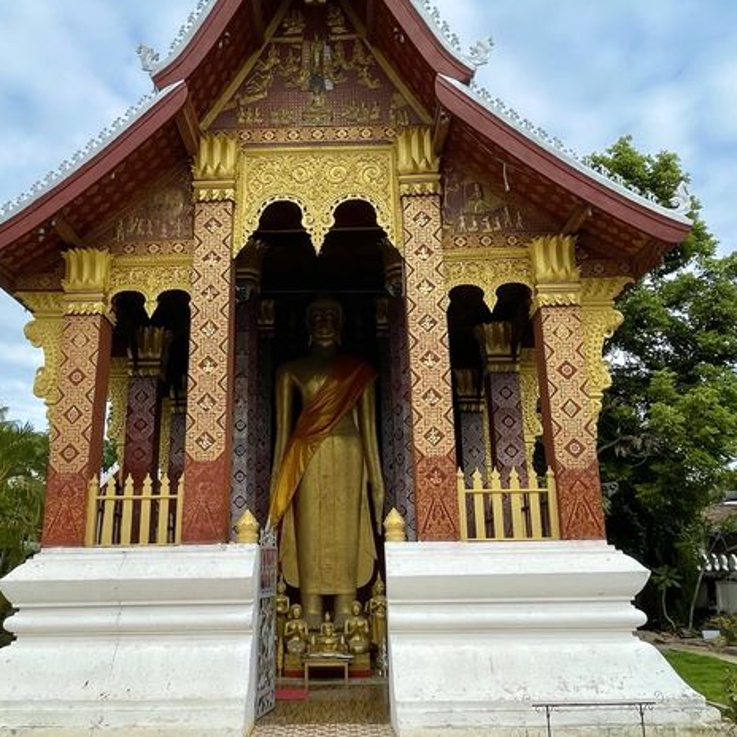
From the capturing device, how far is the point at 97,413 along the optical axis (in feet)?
20.1

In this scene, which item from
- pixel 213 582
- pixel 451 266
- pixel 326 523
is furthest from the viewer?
pixel 326 523

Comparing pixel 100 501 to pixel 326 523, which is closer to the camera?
pixel 100 501

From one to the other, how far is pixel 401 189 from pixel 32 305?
137 inches

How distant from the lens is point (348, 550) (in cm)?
785

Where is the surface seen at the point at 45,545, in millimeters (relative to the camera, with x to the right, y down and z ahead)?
(-2574, 1410, 5726)

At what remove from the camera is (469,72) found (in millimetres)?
6135

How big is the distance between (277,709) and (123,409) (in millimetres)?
4081

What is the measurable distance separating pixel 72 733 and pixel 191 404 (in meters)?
2.51

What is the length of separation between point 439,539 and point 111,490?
2.68 meters

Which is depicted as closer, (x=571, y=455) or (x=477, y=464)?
(x=571, y=455)

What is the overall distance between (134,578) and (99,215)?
3151mm

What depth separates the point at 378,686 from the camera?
696 centimetres

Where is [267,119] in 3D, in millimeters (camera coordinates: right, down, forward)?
(-944, -2322, 6790)

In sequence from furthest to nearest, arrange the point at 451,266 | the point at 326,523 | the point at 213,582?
the point at 326,523 > the point at 451,266 > the point at 213,582

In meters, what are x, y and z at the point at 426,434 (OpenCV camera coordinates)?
(0.47, 0.54, 6.04)

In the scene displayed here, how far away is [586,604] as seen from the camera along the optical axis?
5.62 m

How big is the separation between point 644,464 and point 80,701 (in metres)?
11.7

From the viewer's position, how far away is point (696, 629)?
15.2m

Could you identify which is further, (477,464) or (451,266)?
(477,464)

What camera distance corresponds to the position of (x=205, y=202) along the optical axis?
21.3 ft

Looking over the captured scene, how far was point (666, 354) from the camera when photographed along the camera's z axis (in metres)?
14.9

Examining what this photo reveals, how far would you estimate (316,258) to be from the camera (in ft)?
28.4
